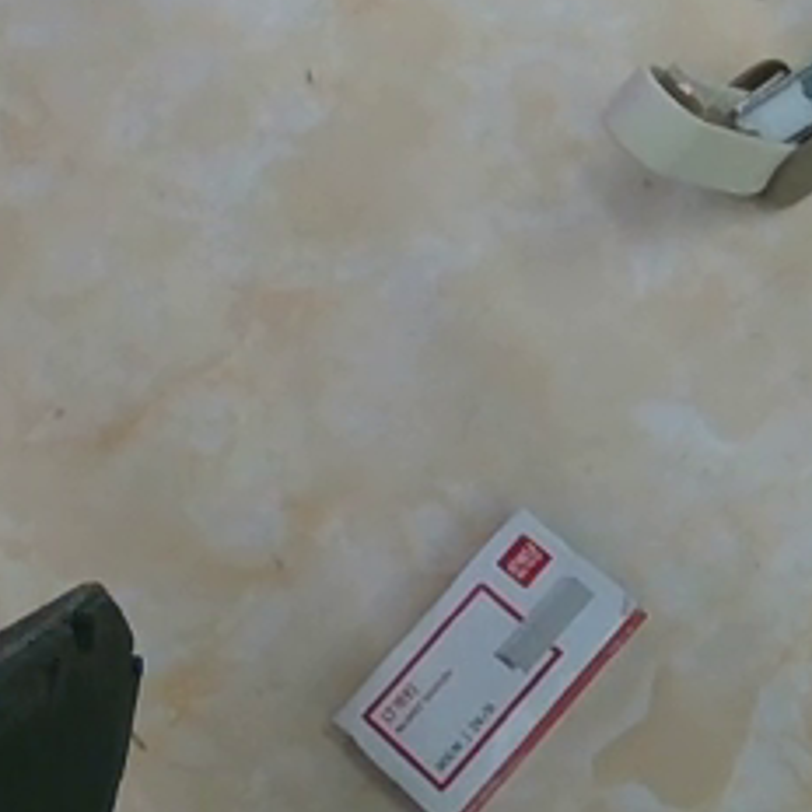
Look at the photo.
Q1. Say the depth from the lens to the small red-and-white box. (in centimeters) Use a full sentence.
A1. Measured from the camera, the small red-and-white box is 32.1 centimetres away.

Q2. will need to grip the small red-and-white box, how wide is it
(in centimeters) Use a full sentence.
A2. In reality, the small red-and-white box is 3.9 centimetres wide.

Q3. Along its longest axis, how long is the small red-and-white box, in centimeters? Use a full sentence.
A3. The true length of the small red-and-white box, not its pixel size, is 6.7 centimetres.

